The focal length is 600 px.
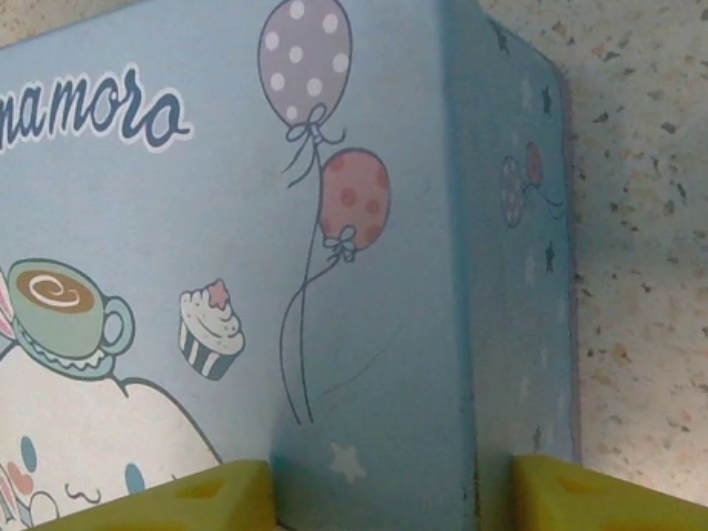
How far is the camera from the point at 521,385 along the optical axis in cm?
9.3

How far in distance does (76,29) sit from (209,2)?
0.031 m

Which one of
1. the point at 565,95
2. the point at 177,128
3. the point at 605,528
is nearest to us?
the point at 605,528

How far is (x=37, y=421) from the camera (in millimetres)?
125

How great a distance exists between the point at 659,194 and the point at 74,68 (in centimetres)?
11.6

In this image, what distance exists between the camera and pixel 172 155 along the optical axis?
0.093 m

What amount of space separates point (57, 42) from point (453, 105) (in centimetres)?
7.4

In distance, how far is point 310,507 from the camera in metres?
0.089

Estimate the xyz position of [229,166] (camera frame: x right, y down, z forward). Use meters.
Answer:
(-0.018, -0.014, 0.087)

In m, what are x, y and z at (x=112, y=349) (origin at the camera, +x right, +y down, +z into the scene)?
(-0.043, 0.015, 0.108)

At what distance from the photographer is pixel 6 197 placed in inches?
4.66

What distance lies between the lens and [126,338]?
0.105 metres

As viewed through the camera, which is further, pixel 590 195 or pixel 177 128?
pixel 590 195

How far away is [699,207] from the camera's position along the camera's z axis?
0.122 metres

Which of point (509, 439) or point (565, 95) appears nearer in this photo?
point (509, 439)

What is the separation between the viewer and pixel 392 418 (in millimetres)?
79

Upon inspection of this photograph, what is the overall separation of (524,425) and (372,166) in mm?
48

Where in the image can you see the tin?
[269,197]
